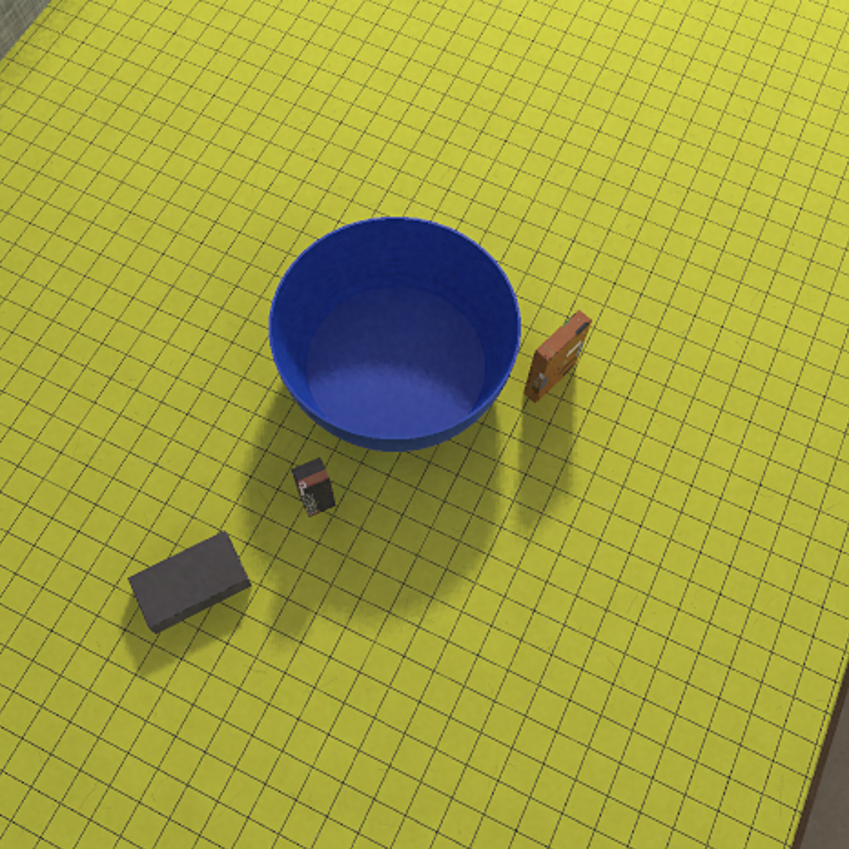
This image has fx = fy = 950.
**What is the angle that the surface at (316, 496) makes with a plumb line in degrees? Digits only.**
0

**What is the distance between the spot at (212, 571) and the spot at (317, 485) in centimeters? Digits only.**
9.6

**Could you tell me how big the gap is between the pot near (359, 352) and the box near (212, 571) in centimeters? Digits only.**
9.8

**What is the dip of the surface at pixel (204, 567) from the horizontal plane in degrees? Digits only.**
0

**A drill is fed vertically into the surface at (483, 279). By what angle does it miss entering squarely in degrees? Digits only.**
78

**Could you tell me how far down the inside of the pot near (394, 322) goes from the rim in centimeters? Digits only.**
6.7

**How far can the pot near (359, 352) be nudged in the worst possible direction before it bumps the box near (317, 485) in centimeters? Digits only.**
2.1

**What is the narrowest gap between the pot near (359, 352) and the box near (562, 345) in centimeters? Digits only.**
1.1

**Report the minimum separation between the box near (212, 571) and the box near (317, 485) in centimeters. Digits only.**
5.7

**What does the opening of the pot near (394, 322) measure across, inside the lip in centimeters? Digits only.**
17.4

